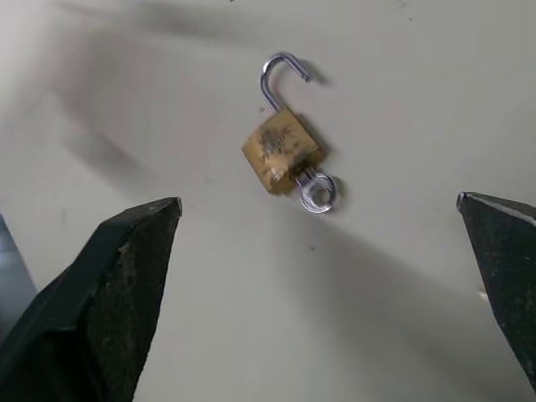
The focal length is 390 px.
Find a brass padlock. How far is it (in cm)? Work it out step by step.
Position in the image: (283, 154)
Edge pixels: (243, 146), (307, 131)
Apparent size = √((307 − 243)² + (146 − 131)²) = 66 px
Real size ≈ 2.3 cm
Distance = focal length × real size ÷ apparent size = 390 × 2.3 ÷ 66 = 13.6 cm
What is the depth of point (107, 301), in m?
0.062
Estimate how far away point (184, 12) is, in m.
0.199
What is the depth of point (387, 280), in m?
0.112
